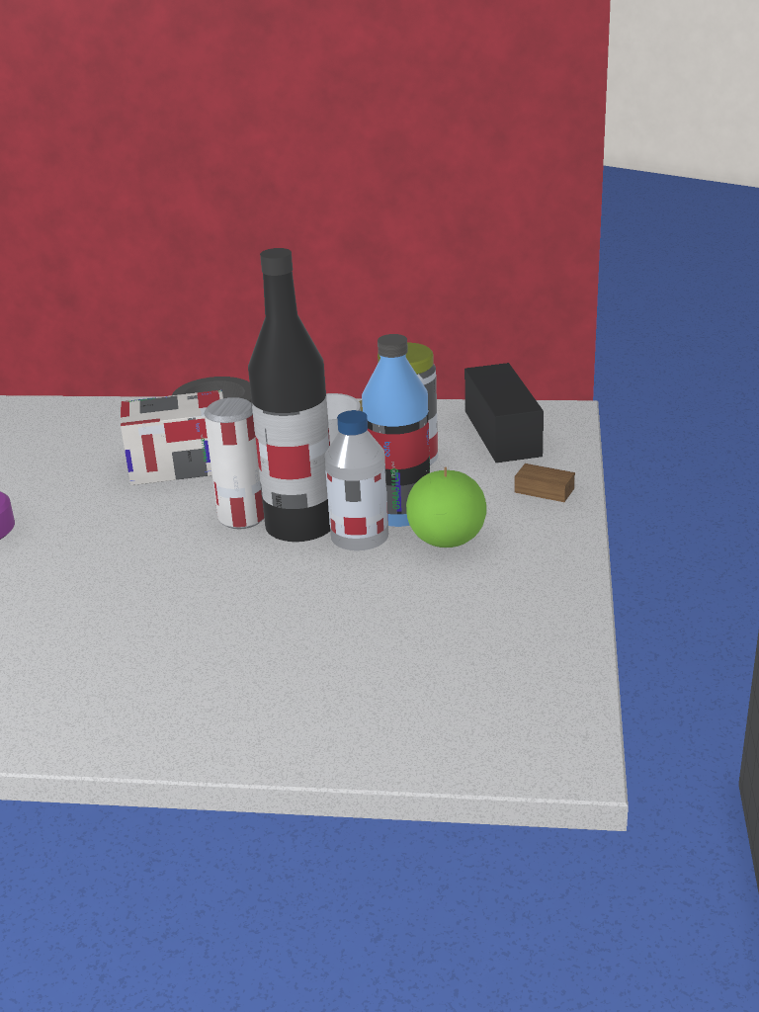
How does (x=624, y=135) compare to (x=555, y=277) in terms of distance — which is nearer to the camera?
(x=555, y=277)

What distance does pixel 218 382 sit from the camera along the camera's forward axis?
156.2 centimetres

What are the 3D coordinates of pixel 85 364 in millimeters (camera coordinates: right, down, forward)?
(-475, -229, 2025)

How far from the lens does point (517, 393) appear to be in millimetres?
1461

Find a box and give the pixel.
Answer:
(167, 437)

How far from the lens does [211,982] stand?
1.61 meters

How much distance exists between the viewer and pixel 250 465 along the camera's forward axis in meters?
1.31

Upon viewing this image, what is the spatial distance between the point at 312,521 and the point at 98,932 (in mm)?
744

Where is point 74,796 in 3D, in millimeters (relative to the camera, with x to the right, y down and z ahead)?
(-250, 238, 1027)

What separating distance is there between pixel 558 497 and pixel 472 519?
148 mm

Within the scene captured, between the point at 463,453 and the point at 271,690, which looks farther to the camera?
the point at 463,453

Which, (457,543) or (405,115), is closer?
(457,543)

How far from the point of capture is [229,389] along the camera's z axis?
156.3cm

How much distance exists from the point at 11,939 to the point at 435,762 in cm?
94.0

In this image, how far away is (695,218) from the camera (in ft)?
13.69

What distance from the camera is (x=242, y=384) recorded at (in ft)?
5.08

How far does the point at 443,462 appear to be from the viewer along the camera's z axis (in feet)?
4.76

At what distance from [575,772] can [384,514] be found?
0.39 meters

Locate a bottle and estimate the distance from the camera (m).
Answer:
(289, 411), 1.238 m
